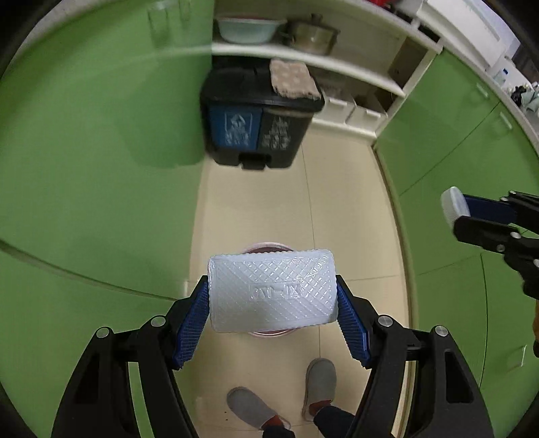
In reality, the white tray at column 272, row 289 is 4.1 cm wide.
